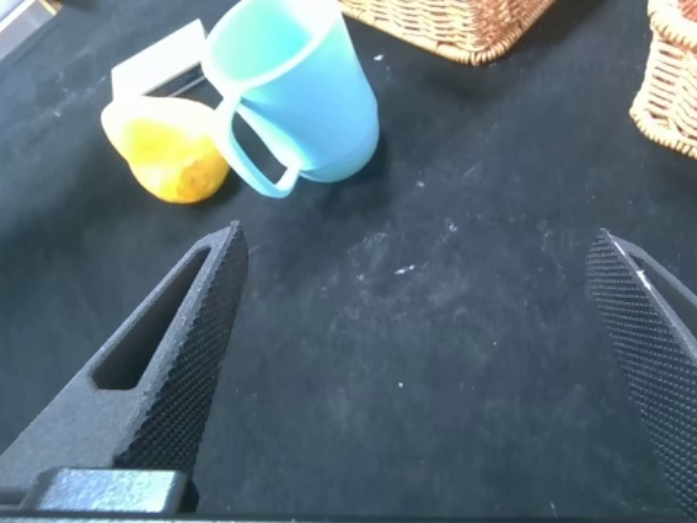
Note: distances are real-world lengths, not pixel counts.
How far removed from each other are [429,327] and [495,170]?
0.102 m

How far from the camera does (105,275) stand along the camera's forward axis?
360mm

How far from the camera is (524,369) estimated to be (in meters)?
0.217

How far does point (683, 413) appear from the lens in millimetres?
82

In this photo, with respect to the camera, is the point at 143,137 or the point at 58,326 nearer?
the point at 143,137

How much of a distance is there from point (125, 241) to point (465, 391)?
278mm

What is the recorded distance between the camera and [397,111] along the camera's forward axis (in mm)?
324

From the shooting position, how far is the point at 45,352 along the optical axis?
0.347 metres

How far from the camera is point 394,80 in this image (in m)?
0.338

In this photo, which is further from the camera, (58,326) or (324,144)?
(58,326)

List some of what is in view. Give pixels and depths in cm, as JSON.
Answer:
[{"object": "mug", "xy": [289, 95], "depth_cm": 24.4}]

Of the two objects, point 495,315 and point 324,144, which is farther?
point 324,144

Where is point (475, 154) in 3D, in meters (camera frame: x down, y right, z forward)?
(-0.065, 0.078, 0.283)

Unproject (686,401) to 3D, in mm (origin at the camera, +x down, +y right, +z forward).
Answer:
(26, 62, 81)

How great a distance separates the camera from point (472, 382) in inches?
8.82

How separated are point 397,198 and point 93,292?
234mm

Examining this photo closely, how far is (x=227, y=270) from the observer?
0.116 m

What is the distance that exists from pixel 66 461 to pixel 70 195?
1.367 ft
